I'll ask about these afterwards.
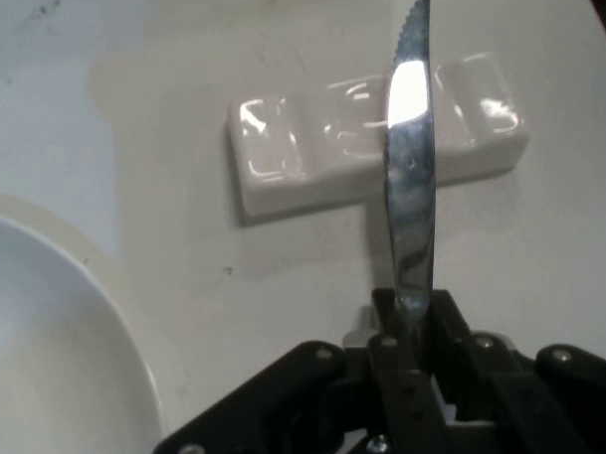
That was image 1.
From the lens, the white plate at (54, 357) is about 203mm away.
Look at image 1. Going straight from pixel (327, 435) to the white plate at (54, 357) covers 113mm.
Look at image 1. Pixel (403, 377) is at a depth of 119mm.
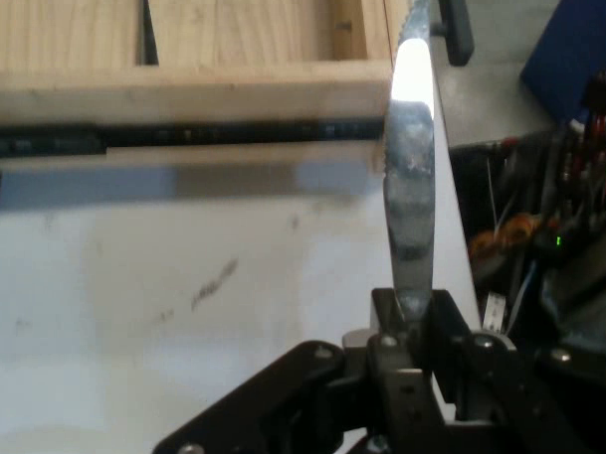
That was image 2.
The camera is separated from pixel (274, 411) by 115mm.
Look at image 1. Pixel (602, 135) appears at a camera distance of 243mm.
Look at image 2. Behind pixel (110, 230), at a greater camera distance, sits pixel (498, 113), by 777mm.
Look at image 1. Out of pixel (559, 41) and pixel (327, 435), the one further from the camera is pixel (559, 41).
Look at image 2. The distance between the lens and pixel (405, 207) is 174mm.
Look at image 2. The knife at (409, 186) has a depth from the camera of 174mm.
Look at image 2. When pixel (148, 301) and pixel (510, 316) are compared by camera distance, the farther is pixel (510, 316).
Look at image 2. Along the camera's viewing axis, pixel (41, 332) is 420mm out.
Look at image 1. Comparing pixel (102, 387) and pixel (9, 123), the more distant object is pixel (9, 123).
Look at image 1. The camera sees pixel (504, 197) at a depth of 234mm.
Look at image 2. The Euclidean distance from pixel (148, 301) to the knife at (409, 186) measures 300mm.
